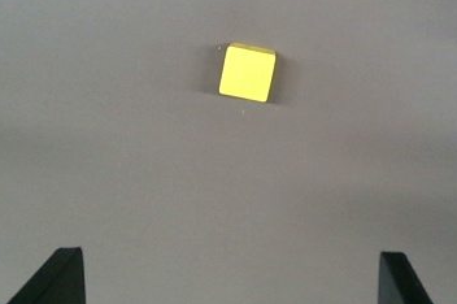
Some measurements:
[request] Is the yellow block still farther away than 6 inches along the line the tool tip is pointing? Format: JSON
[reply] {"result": true}
